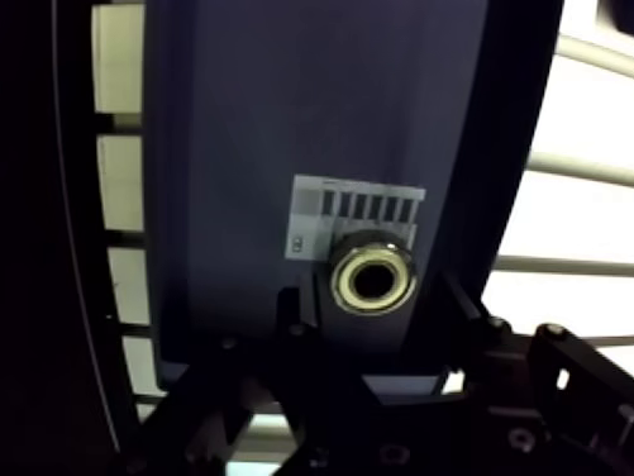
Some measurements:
How far back from the lens is the surface at (384, 209)? Round it.
=> 0.19 m
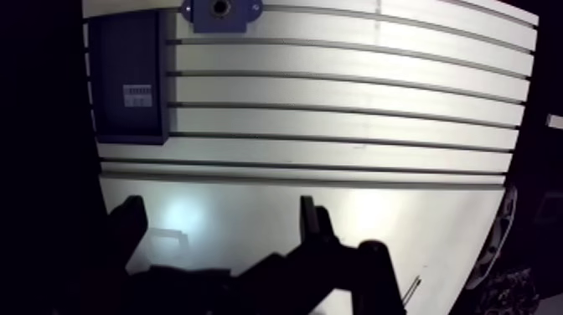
How far back from the lens is the surface at (343, 37)? Round it.
=> 0.44 m
